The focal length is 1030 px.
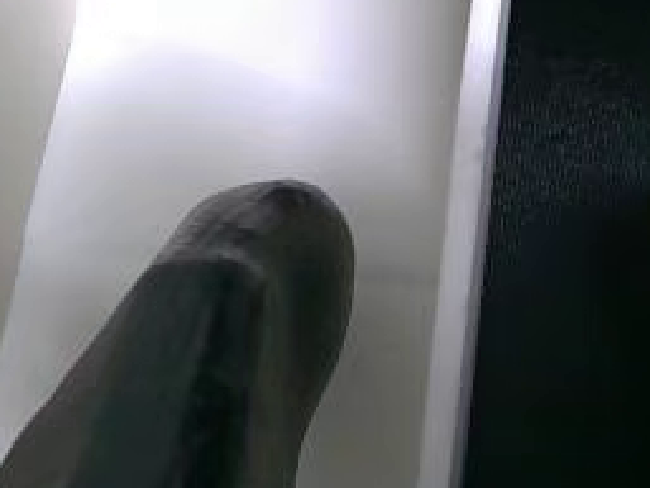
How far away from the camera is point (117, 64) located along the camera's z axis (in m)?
0.139

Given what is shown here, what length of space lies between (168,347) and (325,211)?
40mm

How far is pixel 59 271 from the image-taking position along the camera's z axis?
0.129 meters

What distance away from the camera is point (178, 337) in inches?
2.66

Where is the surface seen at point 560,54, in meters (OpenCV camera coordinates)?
(0.027, -0.022, 0.113)

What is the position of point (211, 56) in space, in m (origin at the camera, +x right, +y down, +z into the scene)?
(-0.015, -0.025, 0.137)

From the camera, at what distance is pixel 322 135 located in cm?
11.7

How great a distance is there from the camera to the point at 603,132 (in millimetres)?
110

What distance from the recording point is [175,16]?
140mm

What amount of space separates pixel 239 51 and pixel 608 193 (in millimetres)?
55

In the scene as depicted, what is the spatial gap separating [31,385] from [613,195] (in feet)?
0.228

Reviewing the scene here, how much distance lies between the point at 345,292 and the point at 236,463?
4.1 cm

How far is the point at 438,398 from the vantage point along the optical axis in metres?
0.069

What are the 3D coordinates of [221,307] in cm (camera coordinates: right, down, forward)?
(-0.7, 0.4, 6.9)

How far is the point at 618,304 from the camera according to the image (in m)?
0.103

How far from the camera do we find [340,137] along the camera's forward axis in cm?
11.7

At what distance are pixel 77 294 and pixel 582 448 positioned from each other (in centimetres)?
6.3

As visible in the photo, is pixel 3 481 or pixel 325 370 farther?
pixel 325 370

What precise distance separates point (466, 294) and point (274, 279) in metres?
0.014
